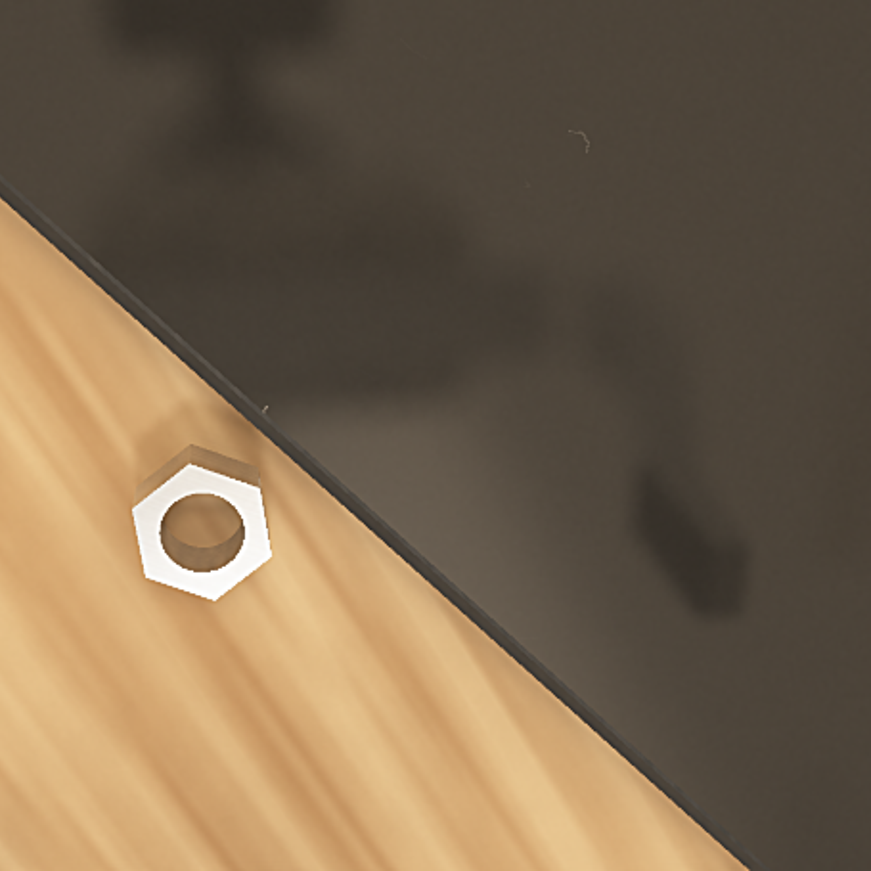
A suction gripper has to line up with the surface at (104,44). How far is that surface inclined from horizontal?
0°.
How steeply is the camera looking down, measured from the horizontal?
71°.
